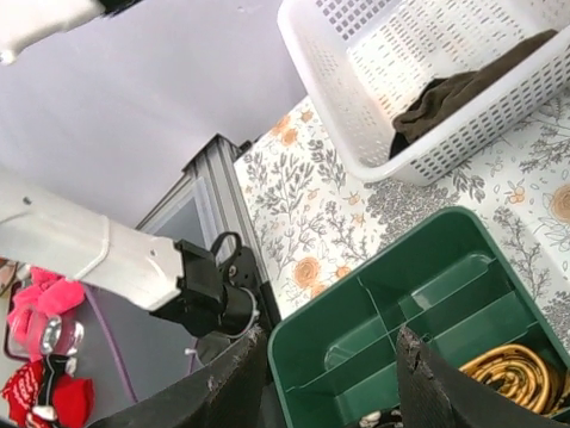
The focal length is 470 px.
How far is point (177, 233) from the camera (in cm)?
77.5
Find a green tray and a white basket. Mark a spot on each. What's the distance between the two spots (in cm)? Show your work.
Green tray: at (444, 280), depth ≈ 46.5 cm
White basket: at (366, 45), depth ≈ 63.2 cm
Offset across the image ≈ 32.4 cm
Depth offset = 63.2 − 46.5 = 16.7 cm
Straight-line distance = √(offset across the image² + depth offset²) = √(32.4² + 16.7²) = 36.5 cm
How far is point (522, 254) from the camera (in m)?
0.432
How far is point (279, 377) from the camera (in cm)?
44.8
